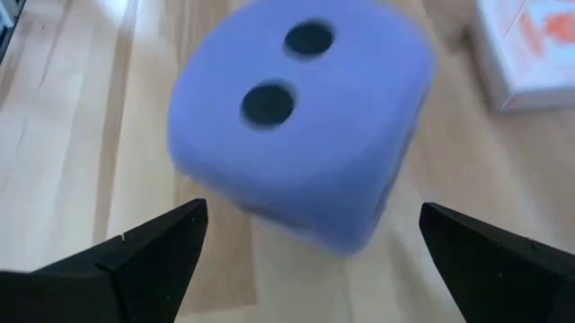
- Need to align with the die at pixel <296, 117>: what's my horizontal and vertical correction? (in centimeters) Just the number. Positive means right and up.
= -0.8, 3.8
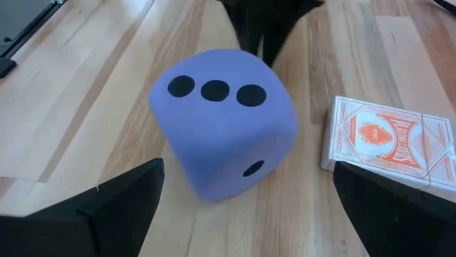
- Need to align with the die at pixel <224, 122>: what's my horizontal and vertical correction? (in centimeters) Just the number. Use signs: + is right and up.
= -1.2, 1.7
